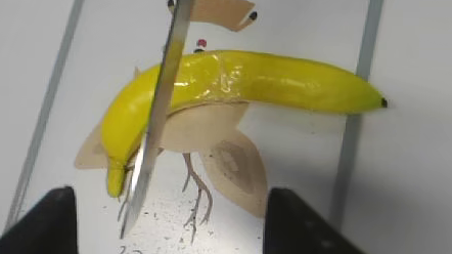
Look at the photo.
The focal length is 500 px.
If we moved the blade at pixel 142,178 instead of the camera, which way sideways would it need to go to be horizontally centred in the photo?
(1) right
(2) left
1
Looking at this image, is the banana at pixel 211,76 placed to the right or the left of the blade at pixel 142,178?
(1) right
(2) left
1
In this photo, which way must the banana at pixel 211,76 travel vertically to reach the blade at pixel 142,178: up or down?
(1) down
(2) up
1
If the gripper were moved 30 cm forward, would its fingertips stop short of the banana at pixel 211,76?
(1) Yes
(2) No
2
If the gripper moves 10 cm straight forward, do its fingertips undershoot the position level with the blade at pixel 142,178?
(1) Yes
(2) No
1
